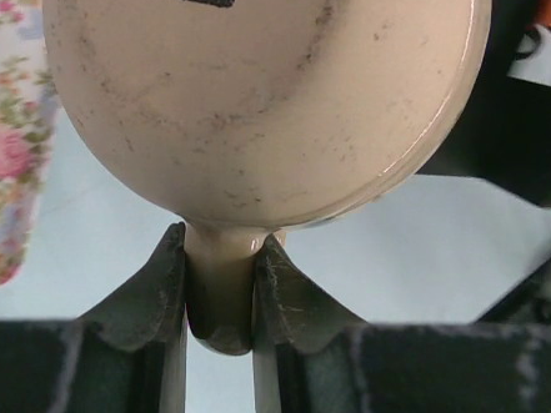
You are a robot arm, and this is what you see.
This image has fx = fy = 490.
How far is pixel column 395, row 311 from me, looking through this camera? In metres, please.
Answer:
~0.510m
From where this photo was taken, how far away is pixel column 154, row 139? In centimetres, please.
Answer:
~9.1cm
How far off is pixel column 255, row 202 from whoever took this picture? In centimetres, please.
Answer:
~9.5cm
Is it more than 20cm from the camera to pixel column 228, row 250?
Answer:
No
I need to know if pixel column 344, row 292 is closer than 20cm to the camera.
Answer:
No
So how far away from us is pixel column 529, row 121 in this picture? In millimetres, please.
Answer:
~227mm
